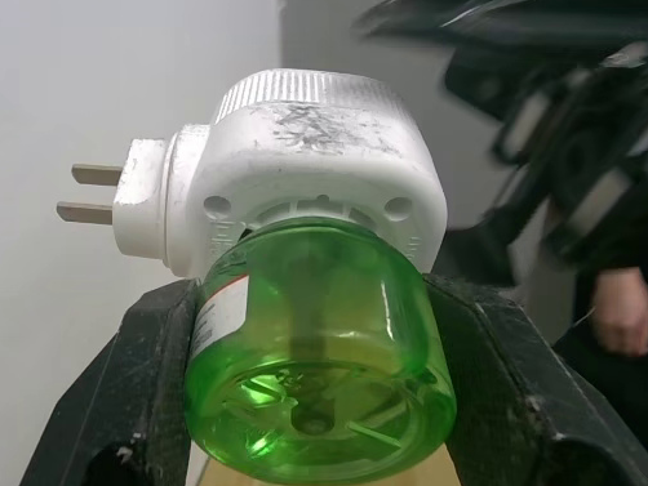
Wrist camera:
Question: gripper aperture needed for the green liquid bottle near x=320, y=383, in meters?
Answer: 0.036

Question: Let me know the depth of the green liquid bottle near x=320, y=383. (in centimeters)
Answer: 7.1

